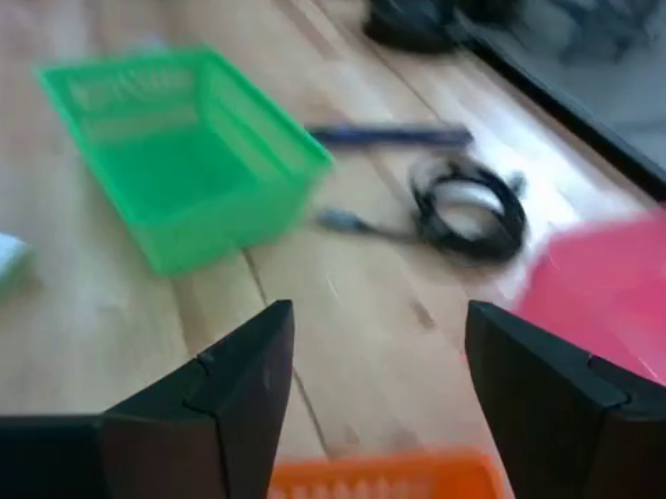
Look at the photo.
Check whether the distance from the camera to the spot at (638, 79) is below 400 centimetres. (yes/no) yes
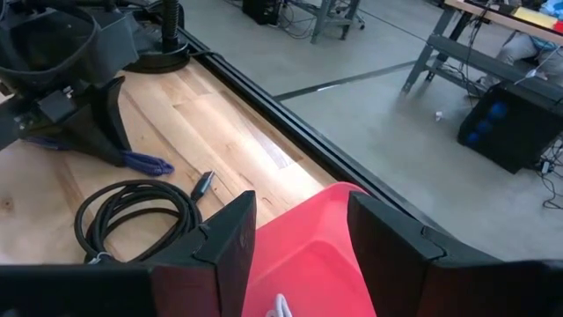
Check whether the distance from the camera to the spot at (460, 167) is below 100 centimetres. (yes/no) no
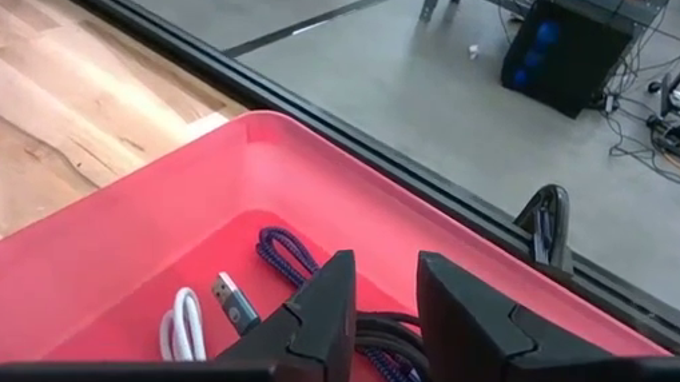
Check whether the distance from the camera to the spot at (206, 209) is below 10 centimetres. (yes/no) no
